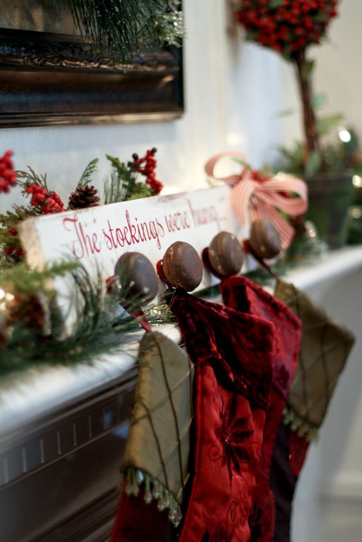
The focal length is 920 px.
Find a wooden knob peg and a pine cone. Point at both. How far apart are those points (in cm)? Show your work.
Wooden knob peg: at (137, 278), depth ≈ 110.5 cm
Pine cone: at (29, 313), depth ≈ 101.0 cm
Gap in the image plane ≈ 11.9 cm
Depth gap = 110.5 - 101.0 = 9.5 cm
Total distance = sqrt(gap in the image plane^2 + depth gap^2) = sqrt(11.9^2 + 9.5^2) = 15.2 cm
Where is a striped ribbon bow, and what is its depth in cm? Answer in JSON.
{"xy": [264, 197], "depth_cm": 147.7}
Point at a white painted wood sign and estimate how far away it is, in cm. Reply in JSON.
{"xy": [129, 229], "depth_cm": 118.3}
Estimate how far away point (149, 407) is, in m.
1.074
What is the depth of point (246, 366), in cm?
121.8
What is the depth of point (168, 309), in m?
1.192
